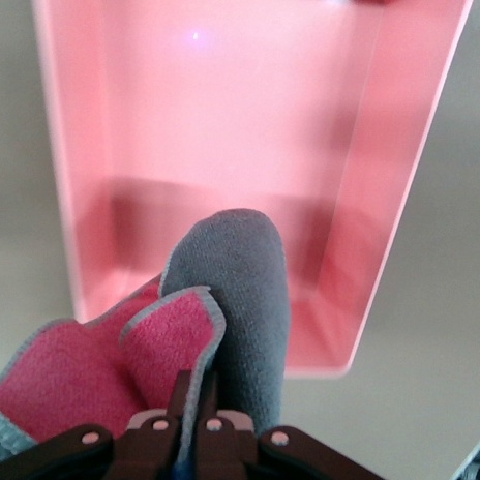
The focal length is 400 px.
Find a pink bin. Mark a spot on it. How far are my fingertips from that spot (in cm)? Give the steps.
Where the fingertips would meet: pixel (199, 395), depth ≈ 16.4 cm
Pink bin: pixel (289, 109), depth ≈ 35.1 cm
Forward = object depth - fingertip depth = 35.1 - 16.4 = 18.7 cm
Right of the fingertips ≈ 6.6 cm
Down from the fingertips ≈ -18.4 cm
Distance = √(forward² + right² + down²) = √(18.7² + 6.6² + (-18.4)²) = 27.1 cm
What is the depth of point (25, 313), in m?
0.443
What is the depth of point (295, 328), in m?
0.418
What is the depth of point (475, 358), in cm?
52.8
